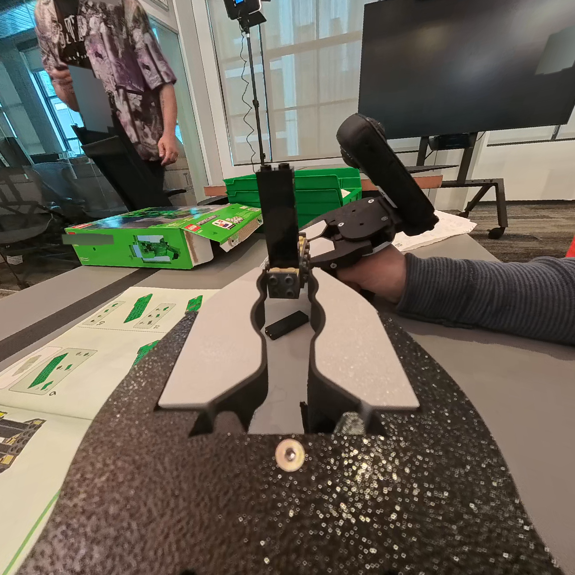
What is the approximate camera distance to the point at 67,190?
299.0cm

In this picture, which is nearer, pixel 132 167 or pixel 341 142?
pixel 341 142

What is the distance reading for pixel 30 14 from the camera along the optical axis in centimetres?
314.8

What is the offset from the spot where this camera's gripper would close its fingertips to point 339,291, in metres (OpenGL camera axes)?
(0.023, -0.011, 0.037)

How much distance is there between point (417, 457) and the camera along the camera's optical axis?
0.05 meters

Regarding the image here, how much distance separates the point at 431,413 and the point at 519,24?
10.404 ft

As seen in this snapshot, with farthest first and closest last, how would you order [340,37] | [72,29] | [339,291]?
1. [340,37]
2. [72,29]
3. [339,291]

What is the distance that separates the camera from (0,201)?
2.36 meters

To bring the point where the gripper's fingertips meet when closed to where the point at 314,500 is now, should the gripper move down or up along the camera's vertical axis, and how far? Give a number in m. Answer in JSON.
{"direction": "down", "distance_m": 0.048}

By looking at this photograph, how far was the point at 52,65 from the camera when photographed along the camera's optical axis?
110.2cm

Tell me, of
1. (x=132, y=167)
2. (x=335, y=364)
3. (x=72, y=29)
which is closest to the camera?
(x=335, y=364)

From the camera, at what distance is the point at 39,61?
366.8 cm

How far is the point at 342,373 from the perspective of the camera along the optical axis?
7.1 cm

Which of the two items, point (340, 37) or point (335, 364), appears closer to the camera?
point (335, 364)

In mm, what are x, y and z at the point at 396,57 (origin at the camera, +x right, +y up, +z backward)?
(930, 1964, -2056)

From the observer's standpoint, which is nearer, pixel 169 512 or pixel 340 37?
pixel 169 512

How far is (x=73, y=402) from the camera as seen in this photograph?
7.73 inches

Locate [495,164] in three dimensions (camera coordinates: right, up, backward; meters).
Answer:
(2.766, 1.631, -3.208)

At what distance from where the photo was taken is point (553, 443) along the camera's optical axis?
14.8 centimetres

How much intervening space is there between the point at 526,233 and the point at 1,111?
24.620 feet

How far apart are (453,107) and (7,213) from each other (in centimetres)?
419.3

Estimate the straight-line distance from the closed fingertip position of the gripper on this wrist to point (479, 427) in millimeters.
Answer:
106

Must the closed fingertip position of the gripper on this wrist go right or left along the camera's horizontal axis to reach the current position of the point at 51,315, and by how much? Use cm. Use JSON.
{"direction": "left", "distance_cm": 32.0}

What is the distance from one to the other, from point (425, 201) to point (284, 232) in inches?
6.47

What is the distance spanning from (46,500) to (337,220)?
0.29 m

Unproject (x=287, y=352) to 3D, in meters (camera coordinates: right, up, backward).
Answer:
(0.000, -0.063, -0.234)

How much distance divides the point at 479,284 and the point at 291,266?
0.21m
